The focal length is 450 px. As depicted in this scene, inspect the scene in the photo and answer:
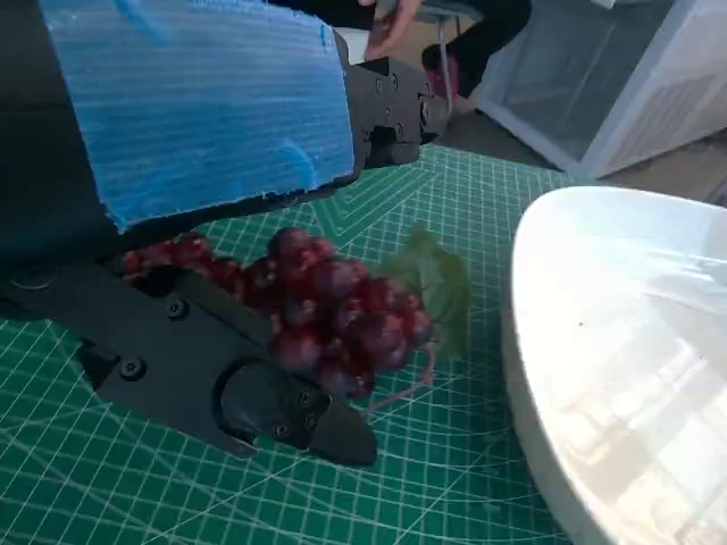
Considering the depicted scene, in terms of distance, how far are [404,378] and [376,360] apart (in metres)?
0.047

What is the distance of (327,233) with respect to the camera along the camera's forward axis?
293mm

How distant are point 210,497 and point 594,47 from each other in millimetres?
2108

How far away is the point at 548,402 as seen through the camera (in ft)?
0.758

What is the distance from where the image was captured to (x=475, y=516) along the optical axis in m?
0.190

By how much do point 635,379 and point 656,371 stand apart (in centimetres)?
1.8

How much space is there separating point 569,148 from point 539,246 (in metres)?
2.003

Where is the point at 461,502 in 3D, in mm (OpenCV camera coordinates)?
(43, 99, 193)

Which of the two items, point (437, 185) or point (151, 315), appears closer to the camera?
point (151, 315)

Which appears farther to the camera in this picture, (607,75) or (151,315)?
(607,75)

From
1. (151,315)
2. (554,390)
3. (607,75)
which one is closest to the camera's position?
(151,315)

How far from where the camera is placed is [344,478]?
7.55 inches

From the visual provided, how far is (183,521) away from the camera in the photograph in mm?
172

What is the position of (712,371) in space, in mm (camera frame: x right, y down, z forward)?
(212, 58, 266)

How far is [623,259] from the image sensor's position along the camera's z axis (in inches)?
12.06

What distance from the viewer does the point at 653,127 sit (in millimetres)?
2008

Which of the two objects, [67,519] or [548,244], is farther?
[548,244]

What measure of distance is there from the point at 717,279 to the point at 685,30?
1.764 metres

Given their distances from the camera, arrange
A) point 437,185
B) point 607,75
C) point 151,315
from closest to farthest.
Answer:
point 151,315, point 437,185, point 607,75

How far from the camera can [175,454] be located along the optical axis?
7.40 inches

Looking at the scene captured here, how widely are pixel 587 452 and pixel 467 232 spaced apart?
0.160 metres

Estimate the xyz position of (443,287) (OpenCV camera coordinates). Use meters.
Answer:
(0.049, 0.007, 0.266)

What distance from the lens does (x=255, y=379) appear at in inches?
3.56
